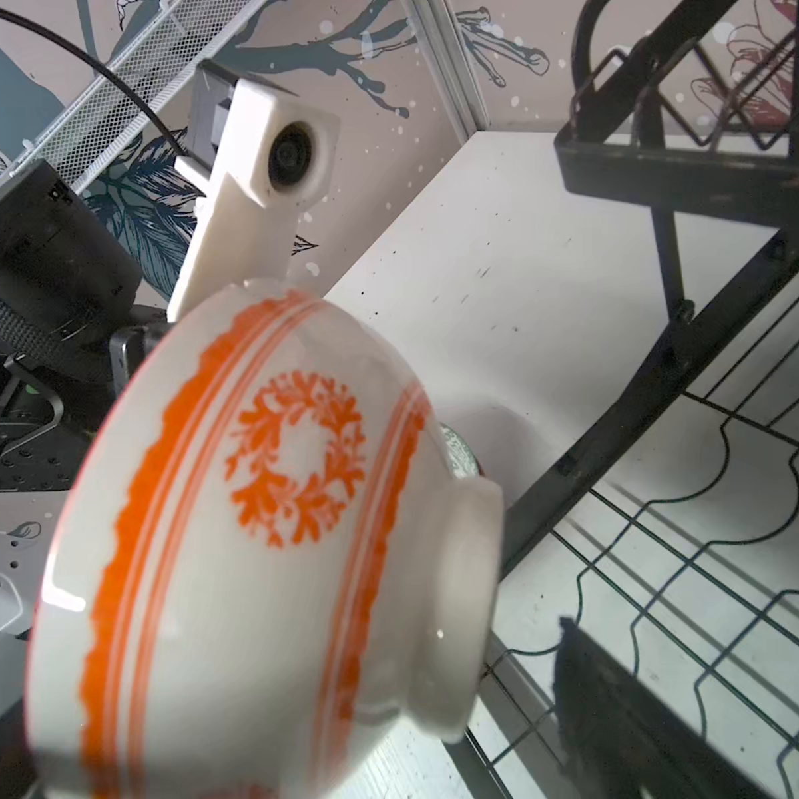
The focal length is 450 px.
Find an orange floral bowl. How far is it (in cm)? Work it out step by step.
Location: (268, 589)
Opposite edges: (60, 519), (491, 606)
Apparent size = sqrt((491 - 60)**2 + (606 - 519)**2) = 440 px
Actual size ~ 6.7 cm
Distance = focal length * actual size / apparent size = 450 * 6.7 / 440 = 6.9 cm
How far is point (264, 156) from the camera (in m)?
0.142
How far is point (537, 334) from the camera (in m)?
0.431
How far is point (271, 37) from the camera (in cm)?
59.1
